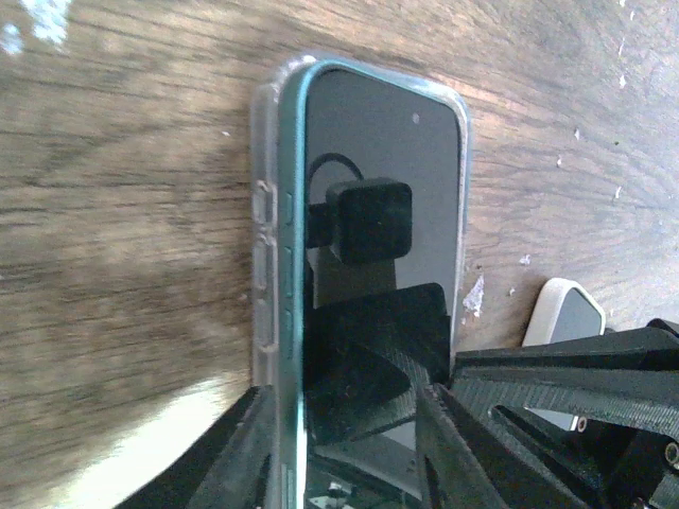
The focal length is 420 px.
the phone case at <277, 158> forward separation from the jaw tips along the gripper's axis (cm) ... 3
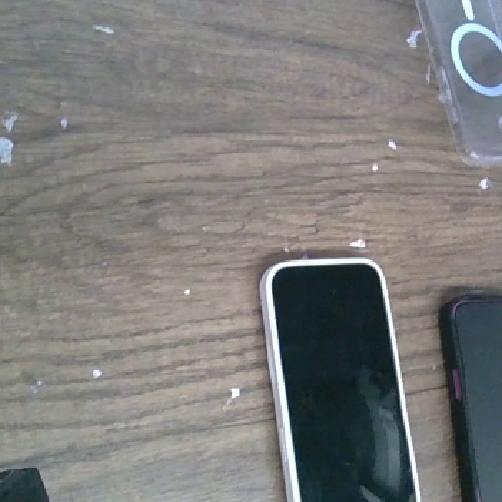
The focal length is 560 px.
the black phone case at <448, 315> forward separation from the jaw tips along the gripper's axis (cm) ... 24
